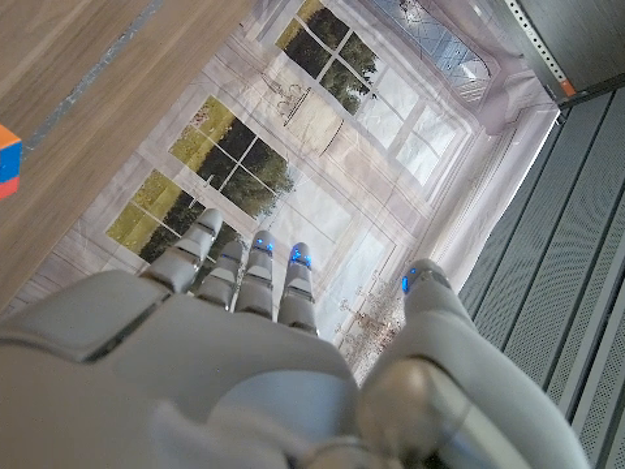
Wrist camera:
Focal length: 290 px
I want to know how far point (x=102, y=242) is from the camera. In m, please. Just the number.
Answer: 0.524
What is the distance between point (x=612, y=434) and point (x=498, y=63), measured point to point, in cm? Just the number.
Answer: 116.7
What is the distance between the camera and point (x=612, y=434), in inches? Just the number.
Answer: 40.5
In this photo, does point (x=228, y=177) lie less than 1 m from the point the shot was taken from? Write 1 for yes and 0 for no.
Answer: 1
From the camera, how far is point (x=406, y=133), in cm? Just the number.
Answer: 78.7
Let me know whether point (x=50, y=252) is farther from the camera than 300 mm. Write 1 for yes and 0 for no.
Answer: 1
